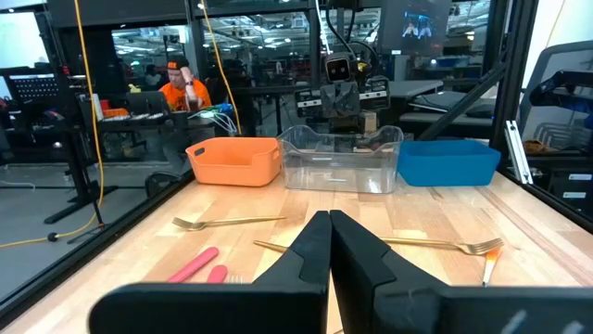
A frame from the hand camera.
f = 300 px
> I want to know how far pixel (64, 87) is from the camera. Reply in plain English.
Approximately 197 cm.
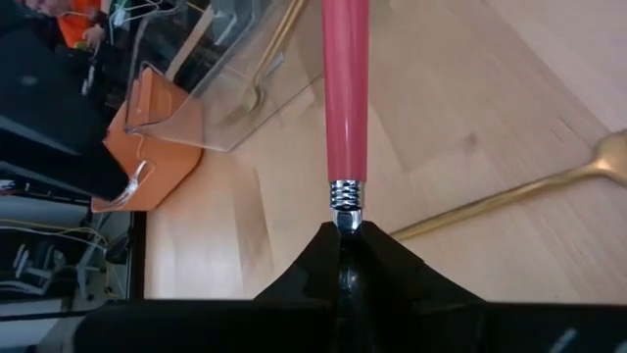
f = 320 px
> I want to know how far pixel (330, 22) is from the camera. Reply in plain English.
Approximately 11 cm.
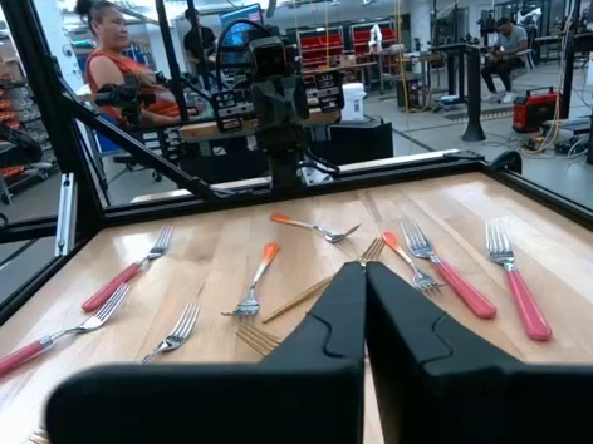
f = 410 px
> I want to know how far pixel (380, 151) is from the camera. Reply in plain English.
Approximately 246 cm.
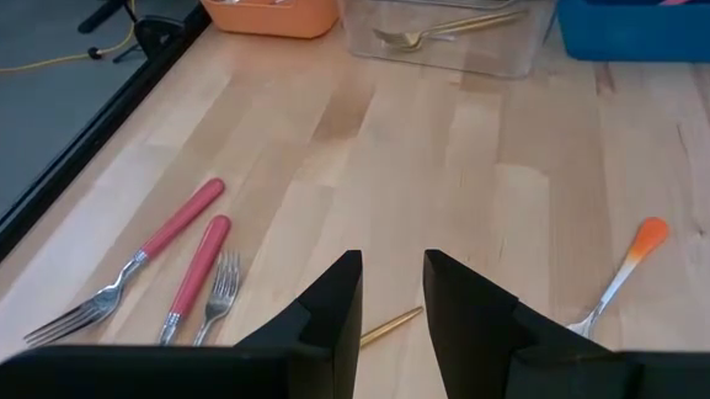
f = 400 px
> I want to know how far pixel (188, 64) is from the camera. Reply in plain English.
Approximately 53 cm.
